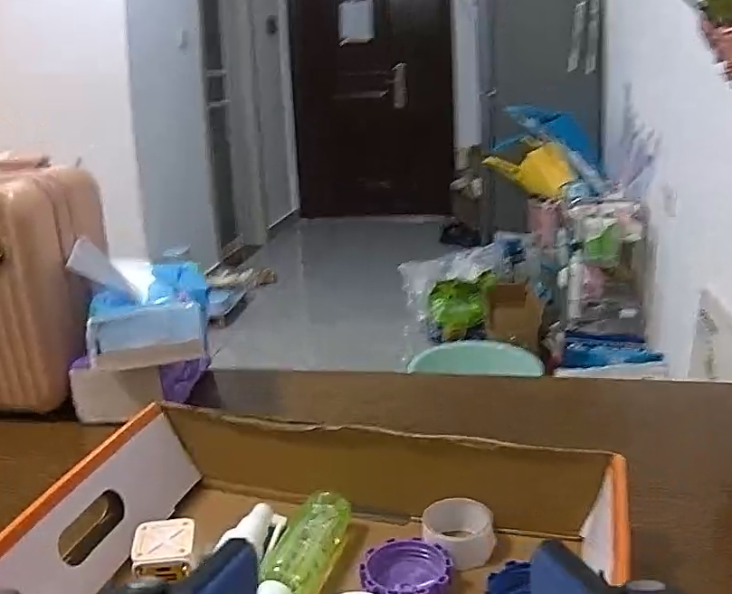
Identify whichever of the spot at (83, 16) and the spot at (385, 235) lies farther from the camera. the spot at (385, 235)
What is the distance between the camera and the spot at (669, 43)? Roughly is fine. approx. 6 ft
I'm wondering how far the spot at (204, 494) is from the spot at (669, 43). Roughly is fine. approx. 6 ft
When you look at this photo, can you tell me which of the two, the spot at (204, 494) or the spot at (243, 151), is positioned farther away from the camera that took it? the spot at (243, 151)
